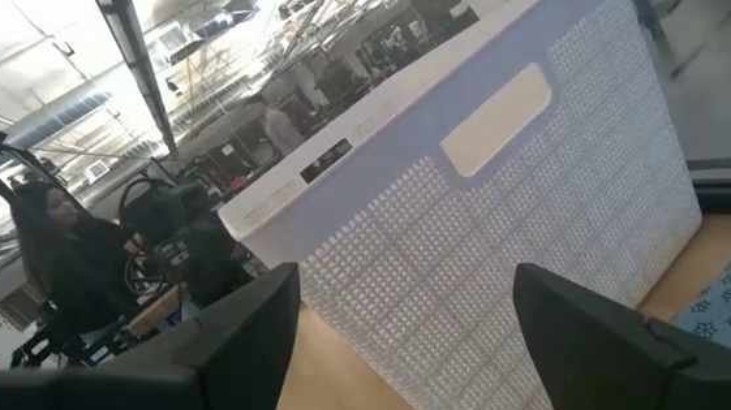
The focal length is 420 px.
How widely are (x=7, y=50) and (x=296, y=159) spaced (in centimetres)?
415.3

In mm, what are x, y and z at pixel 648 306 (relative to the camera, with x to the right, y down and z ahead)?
(196, 71, 284)

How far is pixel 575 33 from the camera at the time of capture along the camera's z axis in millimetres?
240

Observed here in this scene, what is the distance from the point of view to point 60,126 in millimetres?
4131

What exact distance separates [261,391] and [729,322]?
0.23m

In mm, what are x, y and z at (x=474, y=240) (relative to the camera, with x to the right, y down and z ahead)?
(60, 19, 228)

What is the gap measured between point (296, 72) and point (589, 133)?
188.99 inches

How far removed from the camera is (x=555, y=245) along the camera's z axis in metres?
0.25

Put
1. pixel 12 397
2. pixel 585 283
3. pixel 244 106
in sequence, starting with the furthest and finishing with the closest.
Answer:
pixel 244 106
pixel 585 283
pixel 12 397

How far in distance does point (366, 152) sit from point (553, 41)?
0.426ft

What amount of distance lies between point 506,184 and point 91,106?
4933mm

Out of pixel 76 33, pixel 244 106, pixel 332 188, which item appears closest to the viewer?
pixel 332 188

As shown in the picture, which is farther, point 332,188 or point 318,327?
point 318,327

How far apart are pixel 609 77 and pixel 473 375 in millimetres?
198

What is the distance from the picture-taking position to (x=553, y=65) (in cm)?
23.6

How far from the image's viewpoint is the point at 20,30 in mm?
3353

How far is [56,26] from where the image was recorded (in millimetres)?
3488

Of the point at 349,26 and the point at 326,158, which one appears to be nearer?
the point at 326,158

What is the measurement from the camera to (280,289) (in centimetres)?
8.5

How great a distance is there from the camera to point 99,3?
8.718ft

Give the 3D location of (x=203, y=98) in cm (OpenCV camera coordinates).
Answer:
(-175.5, -116.0, 463.4)

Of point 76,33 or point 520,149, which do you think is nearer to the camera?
point 520,149

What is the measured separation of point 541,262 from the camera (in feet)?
0.81
